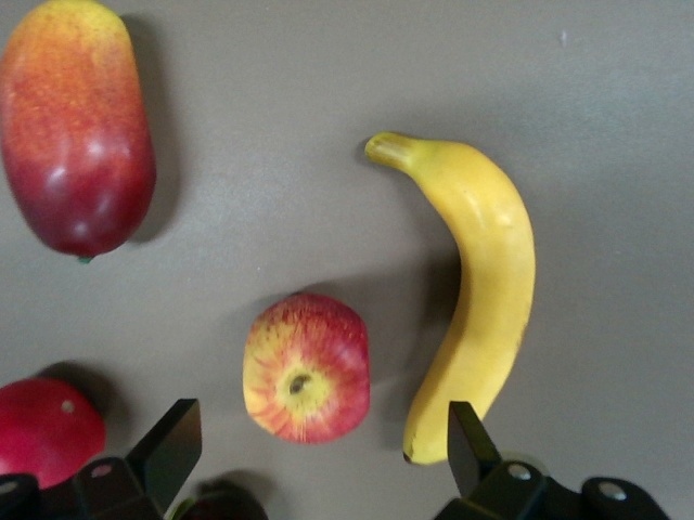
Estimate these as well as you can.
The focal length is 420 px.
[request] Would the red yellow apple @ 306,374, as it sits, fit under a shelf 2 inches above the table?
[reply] No
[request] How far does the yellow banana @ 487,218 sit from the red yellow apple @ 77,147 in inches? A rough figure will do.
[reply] 8 inches
